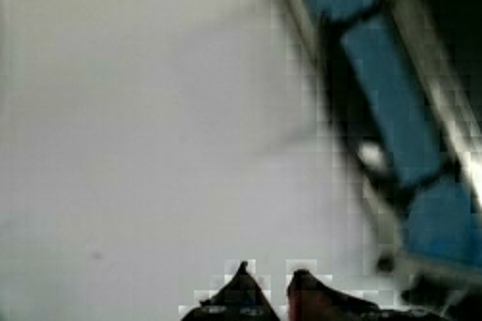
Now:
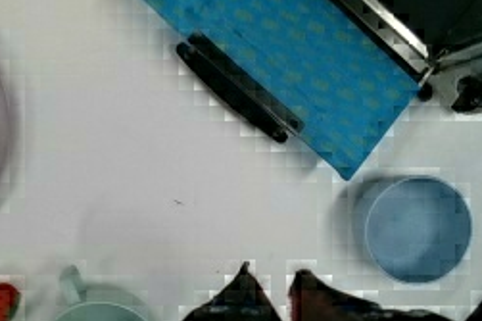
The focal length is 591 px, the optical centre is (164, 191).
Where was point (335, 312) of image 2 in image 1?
on the gripper
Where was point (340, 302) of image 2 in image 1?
on the gripper
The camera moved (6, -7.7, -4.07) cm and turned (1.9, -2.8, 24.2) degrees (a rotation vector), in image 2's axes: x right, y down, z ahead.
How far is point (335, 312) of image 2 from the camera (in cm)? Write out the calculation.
Match in image 1: it moves with the camera, so can't triangulate
Depth ~ 14.2 cm
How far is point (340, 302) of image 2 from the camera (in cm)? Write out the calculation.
Match in image 1: it moves with the camera, so can't triangulate
Depth ~ 14.5 cm
